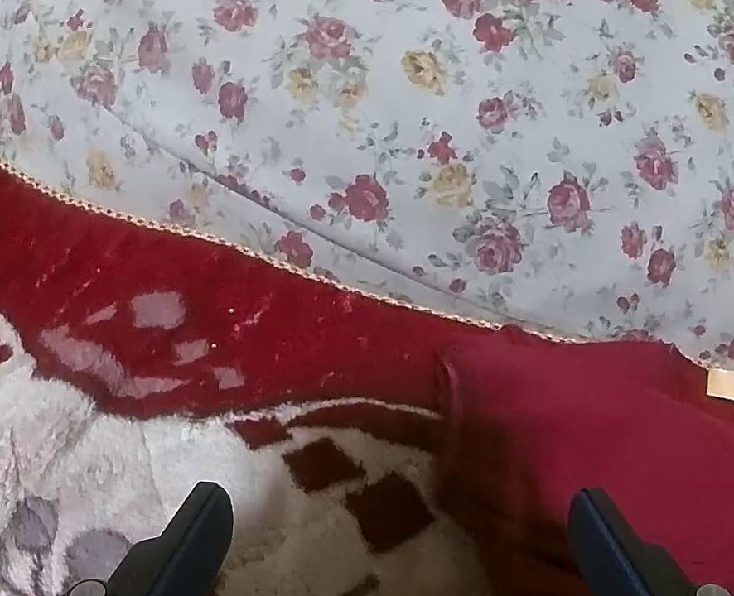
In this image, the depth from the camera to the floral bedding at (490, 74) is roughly 0.254 m.
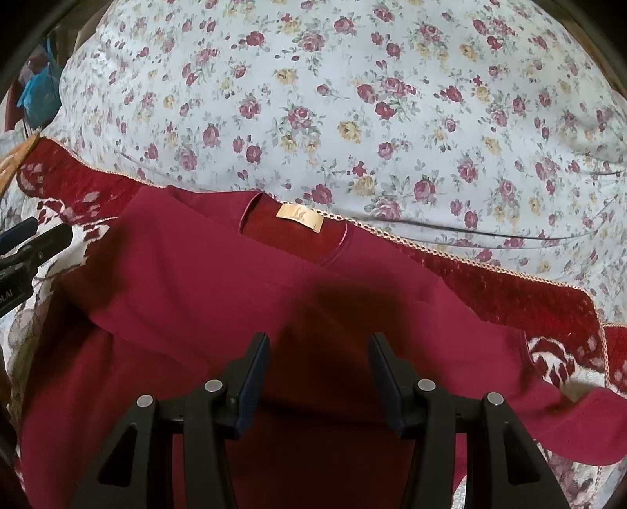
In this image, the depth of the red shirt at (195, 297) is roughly 0.147 m.
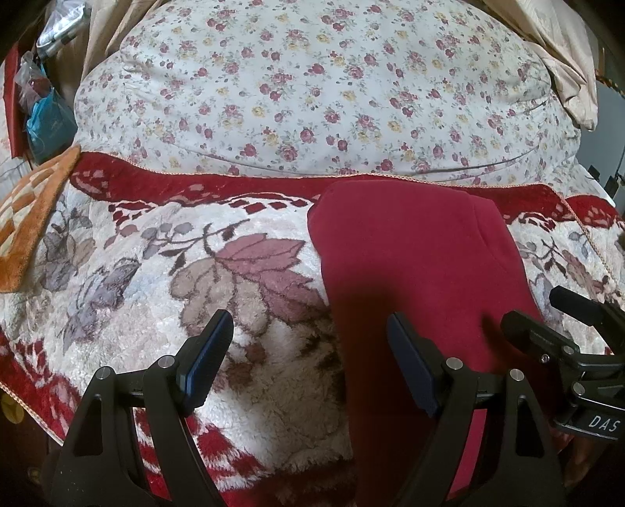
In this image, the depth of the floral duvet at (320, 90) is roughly 0.377 m.
